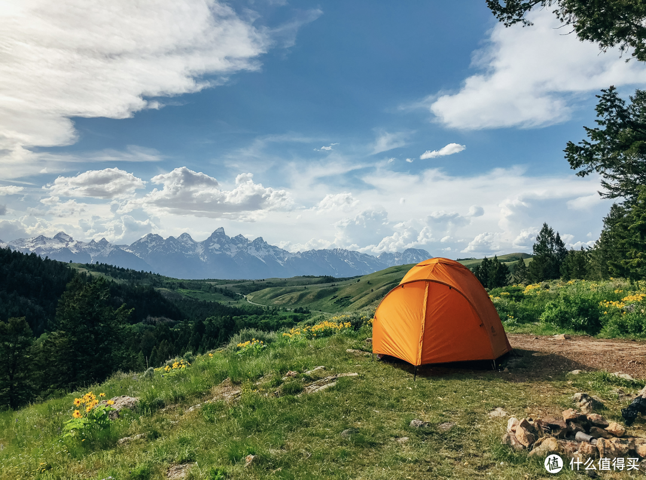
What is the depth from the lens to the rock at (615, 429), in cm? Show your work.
Opposite edges: (608, 423), (624, 434)
Physical size parallel to the image plane ≈ 35.7 cm
Size in pixels = √((624 - 608)² + (434 - 423)²) = 19 px
Focal length ≈ 330 px
Depth = focal length · physical size / size in pixels = 330 · 35.7 / 19 = 620.1 cm
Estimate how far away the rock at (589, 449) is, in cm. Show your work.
Opposite edges: (577, 450), (598, 450)
Physical size parallel to the image plane ≈ 34.6 cm
Size in pixels = 598 - 577 = 21 px
Depth = focal length · physical size / size in pixels = 330 · 34.6 / 21 = 543.7 cm
